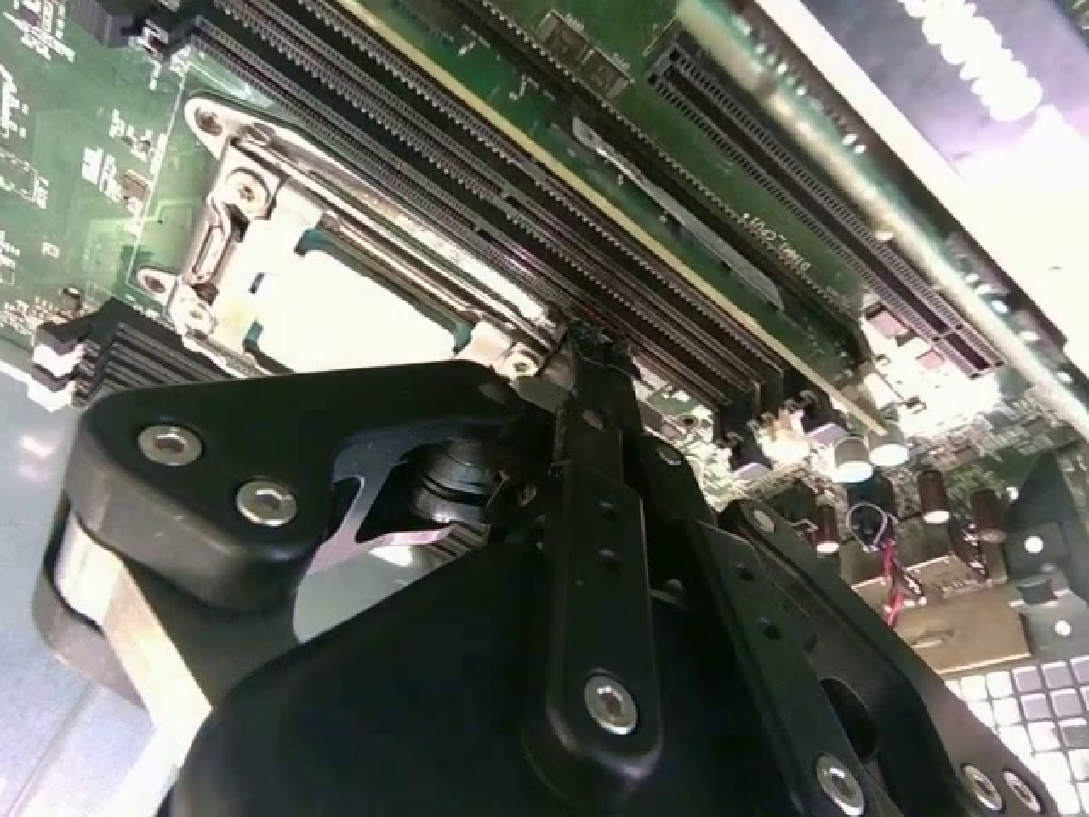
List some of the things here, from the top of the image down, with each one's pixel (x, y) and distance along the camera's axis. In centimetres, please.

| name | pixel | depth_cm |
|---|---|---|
| black expansion slot | [684, 75] | 10.1 |
| black expansion slot | [404, 131] | 12.5 |
| green computer motherboard | [102, 176] | 14.8 |
| cylindrical capacitor | [890, 450] | 15.3 |
| cylindrical capacitor | [851, 453] | 16.1 |
| cylindrical capacitor | [931, 487] | 16.5 |
| cylindrical capacitor | [986, 506] | 16.7 |
| cylindrical capacitor | [826, 538] | 17.9 |

